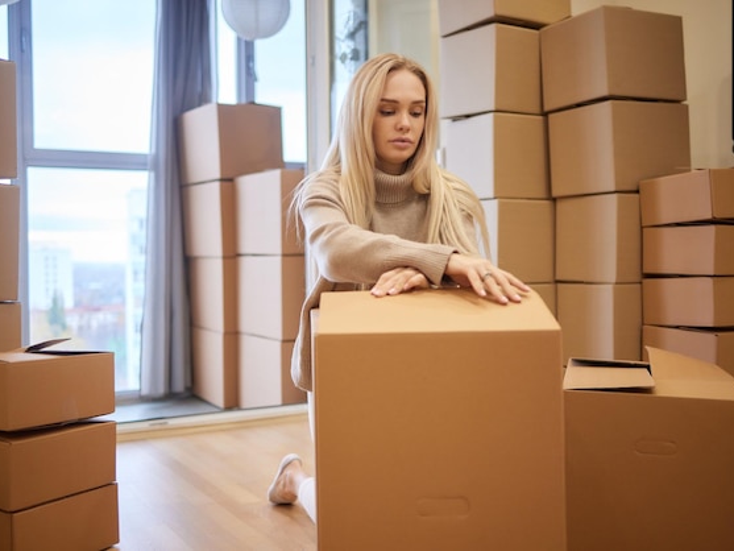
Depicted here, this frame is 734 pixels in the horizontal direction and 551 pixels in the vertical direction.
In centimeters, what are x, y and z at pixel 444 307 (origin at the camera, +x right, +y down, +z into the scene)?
(10, 4, 106)

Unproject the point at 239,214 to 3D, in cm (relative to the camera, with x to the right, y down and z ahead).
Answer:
(-54, -26, 345)

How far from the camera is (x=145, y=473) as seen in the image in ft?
7.66

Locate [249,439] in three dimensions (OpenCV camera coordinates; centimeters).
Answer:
(-40, 56, 276)

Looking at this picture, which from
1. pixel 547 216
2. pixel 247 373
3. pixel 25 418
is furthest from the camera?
pixel 247 373

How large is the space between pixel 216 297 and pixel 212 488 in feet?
4.80

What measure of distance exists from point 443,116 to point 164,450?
1413 mm

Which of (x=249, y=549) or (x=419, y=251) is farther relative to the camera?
(x=249, y=549)

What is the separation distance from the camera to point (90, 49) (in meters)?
3.60

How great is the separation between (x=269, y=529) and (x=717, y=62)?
79.9 inches

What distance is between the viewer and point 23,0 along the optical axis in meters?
3.36

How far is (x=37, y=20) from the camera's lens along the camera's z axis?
3.44 meters

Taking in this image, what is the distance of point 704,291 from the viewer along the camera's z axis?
2.14 metres

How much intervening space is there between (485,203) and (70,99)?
2.07m

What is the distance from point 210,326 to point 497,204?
169cm

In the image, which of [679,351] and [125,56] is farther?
[125,56]

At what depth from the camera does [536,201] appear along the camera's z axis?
98.9 inches

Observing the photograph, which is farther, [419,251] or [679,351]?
[679,351]

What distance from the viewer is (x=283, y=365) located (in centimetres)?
325

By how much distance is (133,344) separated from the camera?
378 cm

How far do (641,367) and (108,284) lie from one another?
2.82m

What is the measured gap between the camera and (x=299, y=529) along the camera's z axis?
184cm

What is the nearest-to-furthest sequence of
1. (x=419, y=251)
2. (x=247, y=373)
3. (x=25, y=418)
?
(x=419, y=251)
(x=25, y=418)
(x=247, y=373)
